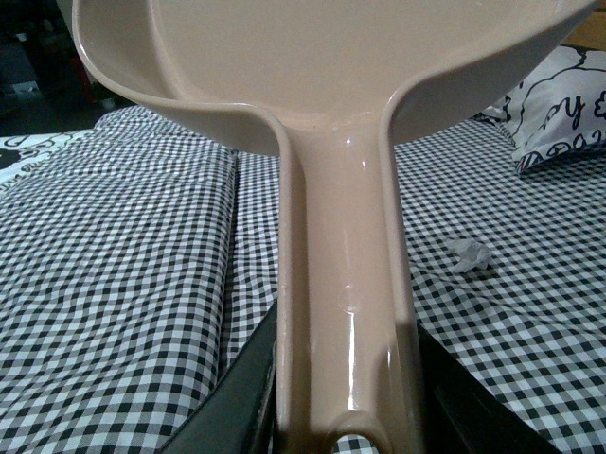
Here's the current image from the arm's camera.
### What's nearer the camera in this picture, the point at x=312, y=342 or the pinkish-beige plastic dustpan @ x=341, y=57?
The point at x=312, y=342

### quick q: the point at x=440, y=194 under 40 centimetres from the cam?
No

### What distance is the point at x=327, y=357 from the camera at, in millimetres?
Roughly 83 millimetres

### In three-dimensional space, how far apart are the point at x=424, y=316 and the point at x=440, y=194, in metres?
Roughly 0.343 metres

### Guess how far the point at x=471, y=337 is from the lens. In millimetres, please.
Roughly 473 millimetres

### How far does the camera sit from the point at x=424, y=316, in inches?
Roughly 20.1 inches

